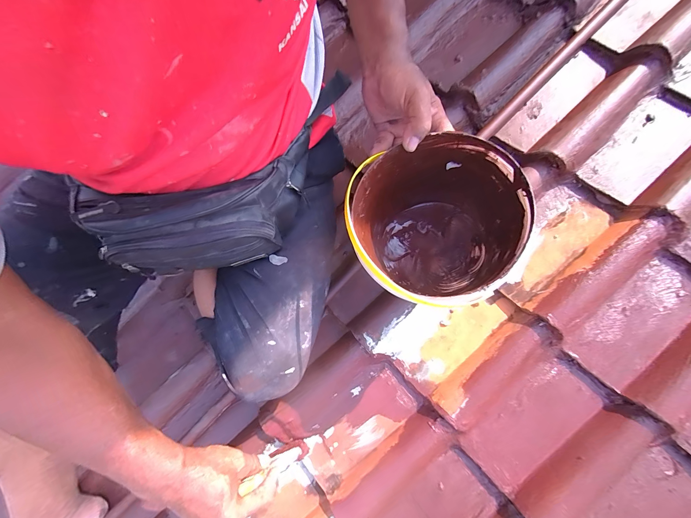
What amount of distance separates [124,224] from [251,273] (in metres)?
0.156

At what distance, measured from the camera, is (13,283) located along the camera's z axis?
27.6 centimetres

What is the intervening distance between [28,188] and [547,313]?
771 mm

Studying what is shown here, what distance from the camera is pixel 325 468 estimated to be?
20.72 inches

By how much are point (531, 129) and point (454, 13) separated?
0.301 meters

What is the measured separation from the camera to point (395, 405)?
53.0 cm

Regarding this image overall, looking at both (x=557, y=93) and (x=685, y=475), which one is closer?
(x=685, y=475)

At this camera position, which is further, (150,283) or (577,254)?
(150,283)

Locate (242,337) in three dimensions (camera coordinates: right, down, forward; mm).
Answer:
(-140, 106, 399)

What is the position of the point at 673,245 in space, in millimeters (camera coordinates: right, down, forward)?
(527, -22, 473)

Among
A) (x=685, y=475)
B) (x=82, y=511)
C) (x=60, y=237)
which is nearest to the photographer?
(x=60, y=237)

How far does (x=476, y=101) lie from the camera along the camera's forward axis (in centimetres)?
54.1

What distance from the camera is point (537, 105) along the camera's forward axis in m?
0.557

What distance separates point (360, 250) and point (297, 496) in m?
0.504

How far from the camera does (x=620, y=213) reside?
49.7cm

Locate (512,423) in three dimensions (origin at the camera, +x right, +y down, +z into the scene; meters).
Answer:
(0.277, 0.272, 0.487)

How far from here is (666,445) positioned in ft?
1.473

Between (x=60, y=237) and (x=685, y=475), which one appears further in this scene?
(x=685, y=475)

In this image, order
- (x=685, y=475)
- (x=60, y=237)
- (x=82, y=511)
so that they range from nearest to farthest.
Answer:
(x=60, y=237), (x=685, y=475), (x=82, y=511)

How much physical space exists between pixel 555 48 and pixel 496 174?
425 millimetres

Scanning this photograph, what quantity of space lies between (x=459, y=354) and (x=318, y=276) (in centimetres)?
29.0

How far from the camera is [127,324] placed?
1.996 feet

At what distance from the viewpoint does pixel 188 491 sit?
323 millimetres
